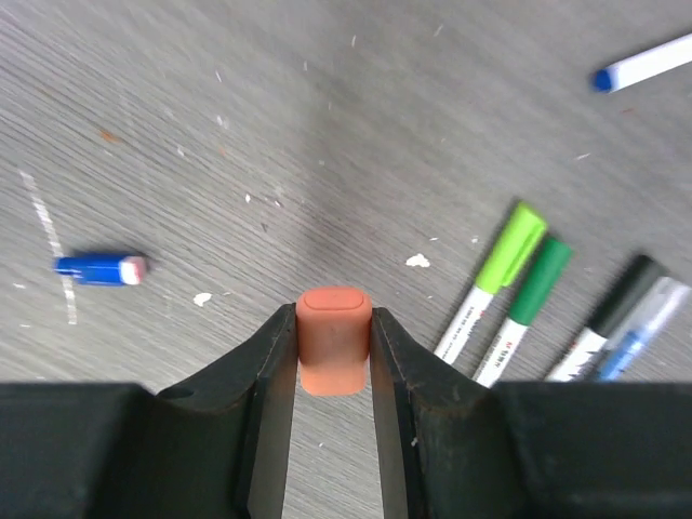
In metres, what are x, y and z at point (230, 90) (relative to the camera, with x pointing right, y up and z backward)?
(-0.045, 0.072, -0.174)

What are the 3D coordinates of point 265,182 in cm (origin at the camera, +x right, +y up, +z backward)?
(-3.3, 3.6, -18.7)

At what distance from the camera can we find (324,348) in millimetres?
136

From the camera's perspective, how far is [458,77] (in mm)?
169

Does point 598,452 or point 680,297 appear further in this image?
point 680,297

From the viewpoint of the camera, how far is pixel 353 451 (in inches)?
9.56

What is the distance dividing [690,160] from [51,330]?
12.29 inches

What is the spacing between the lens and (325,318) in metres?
0.129

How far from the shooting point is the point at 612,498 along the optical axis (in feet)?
0.096

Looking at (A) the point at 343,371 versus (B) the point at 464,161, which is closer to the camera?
(A) the point at 343,371

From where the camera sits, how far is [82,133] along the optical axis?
18.2 cm

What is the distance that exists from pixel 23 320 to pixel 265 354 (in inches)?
7.55

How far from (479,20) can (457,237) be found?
8.7 cm

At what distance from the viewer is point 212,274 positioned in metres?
0.205

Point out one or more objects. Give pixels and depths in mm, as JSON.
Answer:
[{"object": "blue cap", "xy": [100, 268], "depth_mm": 192}, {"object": "stubby orange pen cap", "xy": [333, 344], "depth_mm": 135}]

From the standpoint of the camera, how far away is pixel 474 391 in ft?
0.247

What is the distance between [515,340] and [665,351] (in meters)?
0.082

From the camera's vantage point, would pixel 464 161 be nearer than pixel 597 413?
No
